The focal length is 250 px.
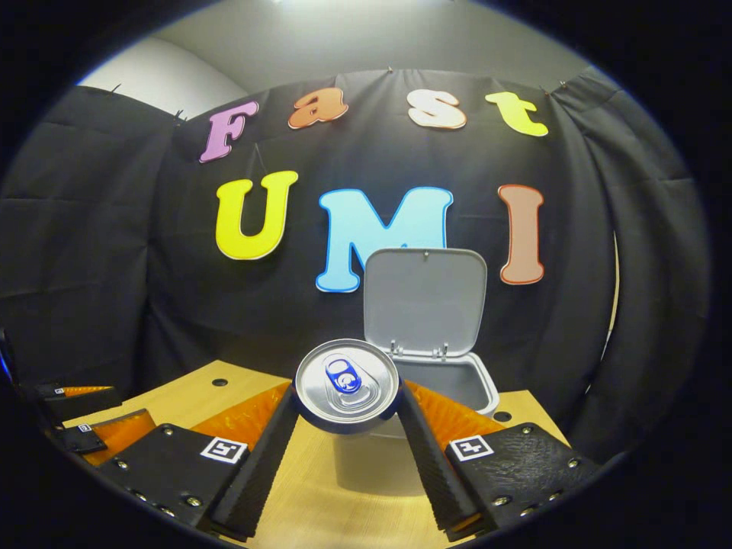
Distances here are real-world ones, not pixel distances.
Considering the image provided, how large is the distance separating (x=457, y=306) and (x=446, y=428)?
11.51 inches

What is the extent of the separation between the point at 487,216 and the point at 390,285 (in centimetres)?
38.5

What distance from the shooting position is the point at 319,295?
640 mm

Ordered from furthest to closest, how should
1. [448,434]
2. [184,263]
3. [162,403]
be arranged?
1. [184,263]
2. [162,403]
3. [448,434]

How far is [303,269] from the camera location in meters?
0.643

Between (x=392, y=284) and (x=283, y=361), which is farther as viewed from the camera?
(x=283, y=361)

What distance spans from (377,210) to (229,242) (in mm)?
468

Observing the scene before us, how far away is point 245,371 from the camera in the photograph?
0.657 meters

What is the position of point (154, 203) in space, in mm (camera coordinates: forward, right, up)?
(770, -1001, 404)

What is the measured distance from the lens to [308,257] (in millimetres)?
639

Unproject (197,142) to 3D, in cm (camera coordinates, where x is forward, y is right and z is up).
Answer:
(71.8, -72.7, 68.7)

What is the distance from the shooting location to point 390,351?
39.0 centimetres

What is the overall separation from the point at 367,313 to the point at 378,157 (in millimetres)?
494

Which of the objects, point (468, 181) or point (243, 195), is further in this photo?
point (243, 195)

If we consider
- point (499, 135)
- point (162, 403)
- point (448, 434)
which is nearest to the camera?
point (448, 434)

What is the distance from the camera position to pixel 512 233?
54.8 centimetres

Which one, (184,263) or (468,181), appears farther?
(184,263)

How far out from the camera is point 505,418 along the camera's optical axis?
456 millimetres

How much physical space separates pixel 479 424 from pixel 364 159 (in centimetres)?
69.2

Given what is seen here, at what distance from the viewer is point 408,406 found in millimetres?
113

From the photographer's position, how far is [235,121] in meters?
0.681

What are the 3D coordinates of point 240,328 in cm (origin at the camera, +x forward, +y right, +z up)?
(69.2, -40.9, -19.9)

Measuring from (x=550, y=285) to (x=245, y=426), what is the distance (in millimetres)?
767
